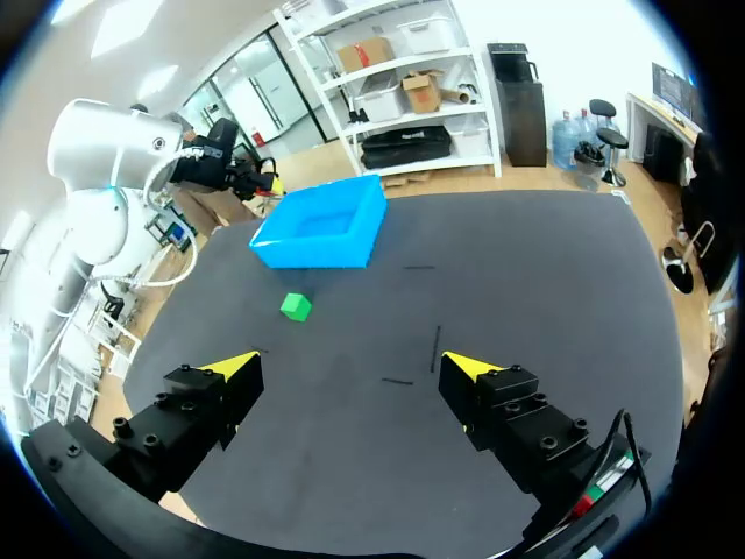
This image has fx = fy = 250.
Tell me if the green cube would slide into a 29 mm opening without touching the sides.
No
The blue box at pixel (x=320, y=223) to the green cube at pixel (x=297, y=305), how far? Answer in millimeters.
230 mm
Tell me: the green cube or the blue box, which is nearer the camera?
The green cube
